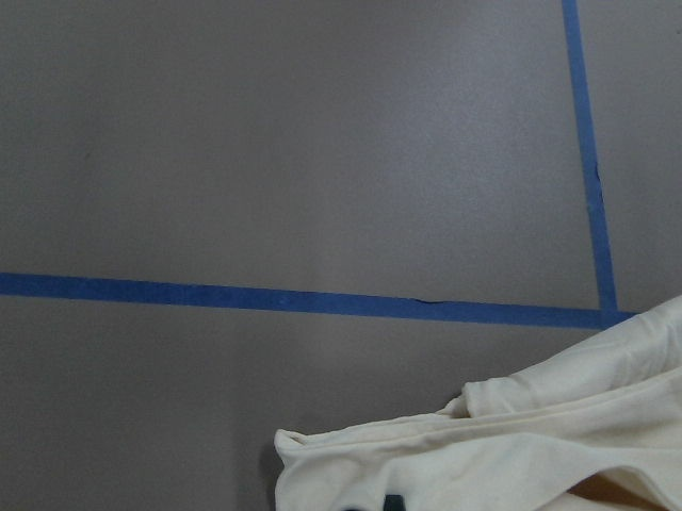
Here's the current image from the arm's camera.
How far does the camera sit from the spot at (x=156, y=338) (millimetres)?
~222 mm.
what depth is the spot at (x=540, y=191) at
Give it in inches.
~10.5 in.
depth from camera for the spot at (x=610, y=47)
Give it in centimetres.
~30.0 cm.
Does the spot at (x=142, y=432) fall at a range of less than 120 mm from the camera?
Nope.
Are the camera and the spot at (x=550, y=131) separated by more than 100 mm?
Yep.
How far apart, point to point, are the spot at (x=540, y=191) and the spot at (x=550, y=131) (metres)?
~0.038 m.
